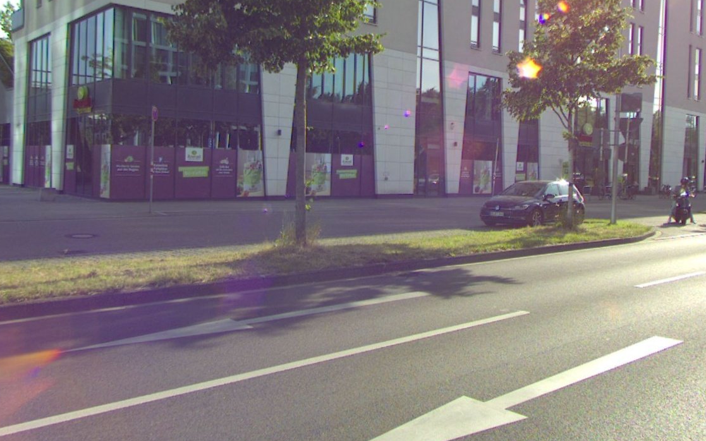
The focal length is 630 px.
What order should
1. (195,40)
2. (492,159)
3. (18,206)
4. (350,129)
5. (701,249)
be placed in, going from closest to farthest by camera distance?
1. (195,40)
2. (701,249)
3. (18,206)
4. (350,129)
5. (492,159)

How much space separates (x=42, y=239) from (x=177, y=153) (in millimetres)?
10604

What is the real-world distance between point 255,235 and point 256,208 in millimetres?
6887

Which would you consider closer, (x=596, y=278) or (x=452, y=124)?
(x=596, y=278)

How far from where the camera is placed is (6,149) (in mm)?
31523

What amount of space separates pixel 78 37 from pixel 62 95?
8.11 ft

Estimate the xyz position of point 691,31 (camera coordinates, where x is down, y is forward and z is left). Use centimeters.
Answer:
(-1589, 5593, -2929)

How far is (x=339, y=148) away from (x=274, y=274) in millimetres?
20810

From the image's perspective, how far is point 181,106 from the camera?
23242 millimetres

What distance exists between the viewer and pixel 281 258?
982 cm

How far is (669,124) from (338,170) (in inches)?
1458

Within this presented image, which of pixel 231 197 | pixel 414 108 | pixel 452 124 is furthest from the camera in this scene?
pixel 452 124

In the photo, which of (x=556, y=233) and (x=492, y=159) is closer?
(x=556, y=233)

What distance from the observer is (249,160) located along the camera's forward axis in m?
25.6

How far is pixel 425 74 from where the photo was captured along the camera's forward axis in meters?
35.0

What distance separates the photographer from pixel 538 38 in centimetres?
1783

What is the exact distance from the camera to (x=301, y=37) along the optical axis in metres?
9.81

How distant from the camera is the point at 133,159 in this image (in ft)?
72.6

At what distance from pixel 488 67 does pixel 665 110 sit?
83.2ft

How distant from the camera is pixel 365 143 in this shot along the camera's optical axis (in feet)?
99.2

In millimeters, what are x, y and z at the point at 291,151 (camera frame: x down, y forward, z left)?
(-2894, 27066, 2715)

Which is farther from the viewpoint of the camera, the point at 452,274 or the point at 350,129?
the point at 350,129

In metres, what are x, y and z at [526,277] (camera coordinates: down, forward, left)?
(0.82, 9.94, -2.64)
